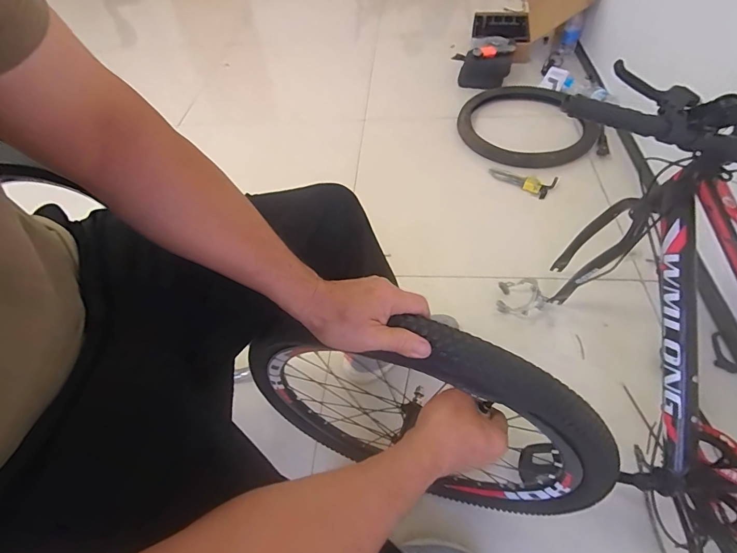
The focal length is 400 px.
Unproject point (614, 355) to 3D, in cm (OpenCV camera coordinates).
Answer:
(55.4, 17.7, 90.9)

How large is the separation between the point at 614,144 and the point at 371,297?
1.32 m

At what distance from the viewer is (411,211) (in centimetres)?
165.4

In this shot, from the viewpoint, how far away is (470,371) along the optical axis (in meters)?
0.40

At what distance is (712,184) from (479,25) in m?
1.73

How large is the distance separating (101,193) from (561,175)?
4.249 ft

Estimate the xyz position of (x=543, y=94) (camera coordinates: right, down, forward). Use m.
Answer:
(0.689, -0.716, 1.584)

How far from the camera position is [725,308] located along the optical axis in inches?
35.56

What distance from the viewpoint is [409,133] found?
66.43 inches

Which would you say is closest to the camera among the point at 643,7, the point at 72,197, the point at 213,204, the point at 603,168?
the point at 213,204

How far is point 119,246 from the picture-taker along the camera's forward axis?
451 millimetres

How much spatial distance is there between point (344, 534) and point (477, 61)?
5.791 feet

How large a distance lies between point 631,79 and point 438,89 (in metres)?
1.45

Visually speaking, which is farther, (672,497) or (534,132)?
(534,132)

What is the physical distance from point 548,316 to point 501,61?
3.722 feet

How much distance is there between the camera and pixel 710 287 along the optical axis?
3.078 feet

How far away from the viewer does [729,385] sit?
868 mm

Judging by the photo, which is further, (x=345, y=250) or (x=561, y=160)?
(x=561, y=160)

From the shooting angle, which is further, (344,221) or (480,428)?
(344,221)

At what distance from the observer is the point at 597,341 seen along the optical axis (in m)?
0.94

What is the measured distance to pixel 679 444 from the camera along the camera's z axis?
0.63m

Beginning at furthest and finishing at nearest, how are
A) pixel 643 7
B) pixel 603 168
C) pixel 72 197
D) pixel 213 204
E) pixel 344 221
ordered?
pixel 643 7, pixel 603 168, pixel 344 221, pixel 72 197, pixel 213 204

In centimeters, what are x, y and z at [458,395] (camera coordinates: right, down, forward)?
(9.1, 11.9, 40.7)
